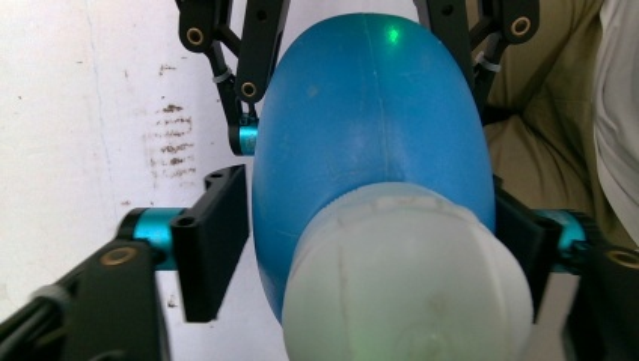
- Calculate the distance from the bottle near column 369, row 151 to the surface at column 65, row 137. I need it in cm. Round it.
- 31 cm
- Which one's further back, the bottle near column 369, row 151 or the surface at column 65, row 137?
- The surface at column 65, row 137
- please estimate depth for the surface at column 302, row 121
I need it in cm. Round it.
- 7 cm
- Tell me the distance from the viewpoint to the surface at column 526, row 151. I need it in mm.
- 414 mm
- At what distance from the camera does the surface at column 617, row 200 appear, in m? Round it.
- 0.36 m
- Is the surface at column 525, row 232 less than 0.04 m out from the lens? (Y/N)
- N
